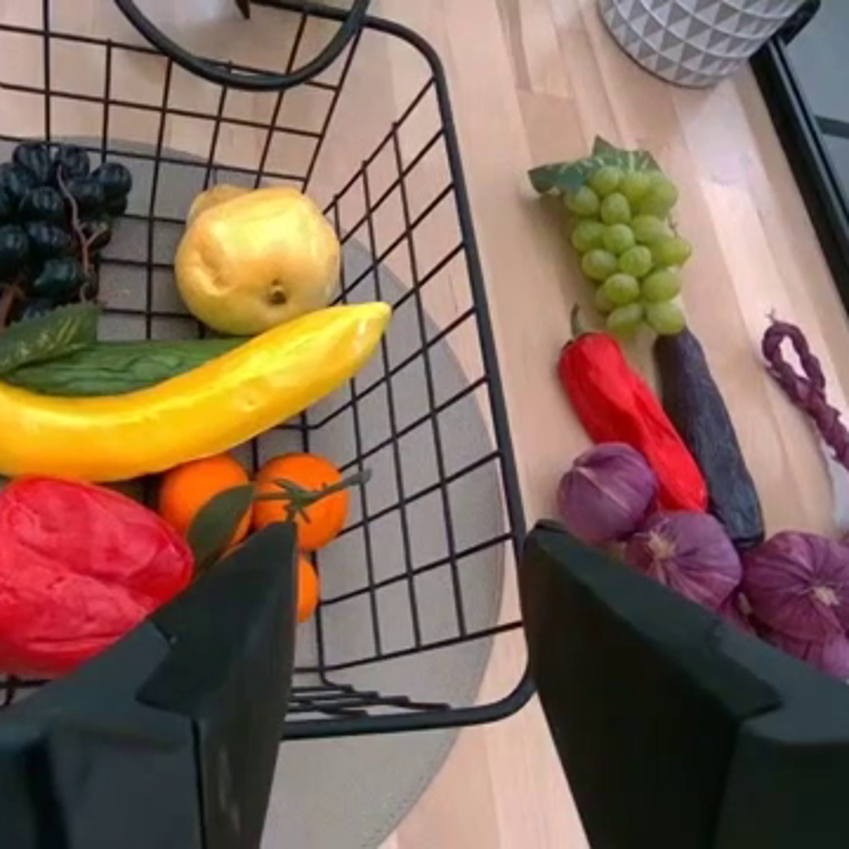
Report the depth value at the green cucumber @ (x=119, y=362).
(1) 30.8 cm
(2) 18.6 cm
(3) 51.2 cm
(4) 85.0 cm
(1) 30.8 cm
tcp to the red pepper @ (x=60, y=574) along the approach axis, how far
(1) 12.1 cm
(2) 4.2 cm
(3) 7.2 cm
(4) 20.6 cm
(1) 12.1 cm
In the image from the wrist camera, what shift lines the gripper up on the yellow-green pear @ (x=255, y=255)?
(1) right: 4.8 cm, up: 0.6 cm
(2) left: 4.8 cm, up: 0.6 cm
(2) left: 4.8 cm, up: 0.6 cm
Which way should I jog the tool to line it up with the green cucumber @ (x=119, y=362), left or right?
(1) right
(2) left
(2) left
